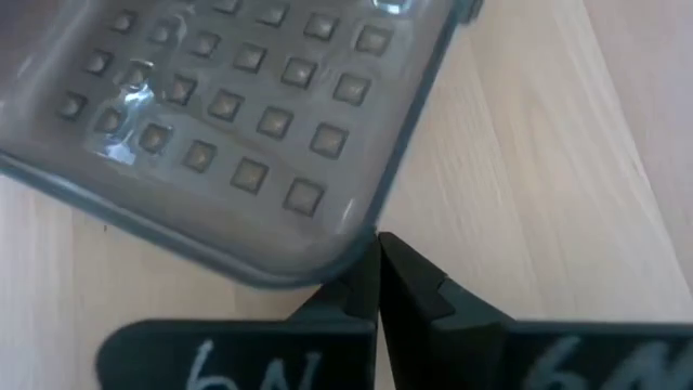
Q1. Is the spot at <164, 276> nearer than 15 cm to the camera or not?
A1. Yes

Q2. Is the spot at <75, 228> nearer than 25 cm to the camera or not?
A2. Yes

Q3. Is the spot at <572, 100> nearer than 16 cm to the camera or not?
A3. Yes

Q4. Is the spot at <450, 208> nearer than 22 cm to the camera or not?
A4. Yes

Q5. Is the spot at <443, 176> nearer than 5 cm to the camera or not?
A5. No

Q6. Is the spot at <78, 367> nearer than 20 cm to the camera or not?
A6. Yes

